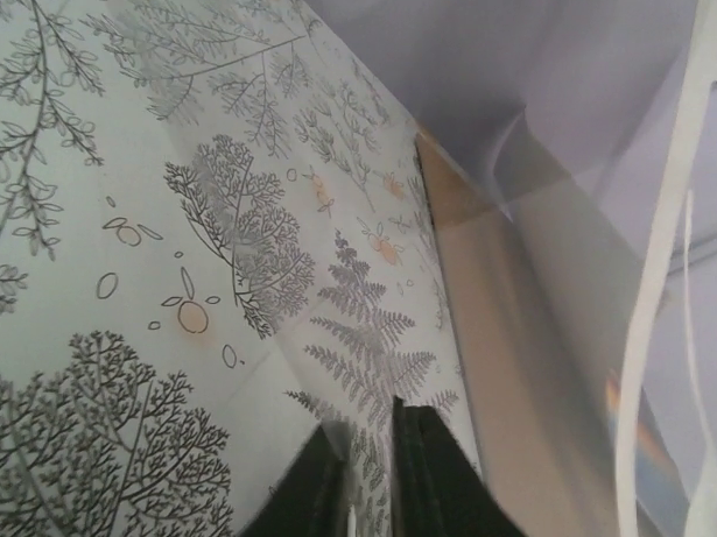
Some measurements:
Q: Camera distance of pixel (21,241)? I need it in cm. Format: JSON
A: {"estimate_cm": 10.3}
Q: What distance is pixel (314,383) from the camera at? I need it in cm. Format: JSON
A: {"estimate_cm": 15.1}
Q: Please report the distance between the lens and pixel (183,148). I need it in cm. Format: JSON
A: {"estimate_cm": 15.6}
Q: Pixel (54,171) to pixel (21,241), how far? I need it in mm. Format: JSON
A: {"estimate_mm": 22}
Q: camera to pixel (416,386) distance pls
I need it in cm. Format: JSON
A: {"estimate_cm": 19.7}
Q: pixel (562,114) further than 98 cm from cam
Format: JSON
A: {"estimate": false}
